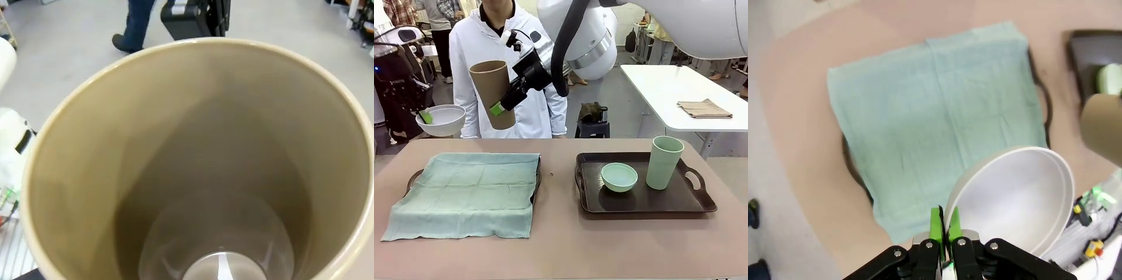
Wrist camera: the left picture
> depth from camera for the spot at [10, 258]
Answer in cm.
Estimated at 58.6cm.
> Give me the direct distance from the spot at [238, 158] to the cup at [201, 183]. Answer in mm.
Approximately 25mm.
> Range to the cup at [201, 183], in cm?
Approximately 15.0cm.
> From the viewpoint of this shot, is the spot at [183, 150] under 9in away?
Yes
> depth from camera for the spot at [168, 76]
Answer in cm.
11.9cm.
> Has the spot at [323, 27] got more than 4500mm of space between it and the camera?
No
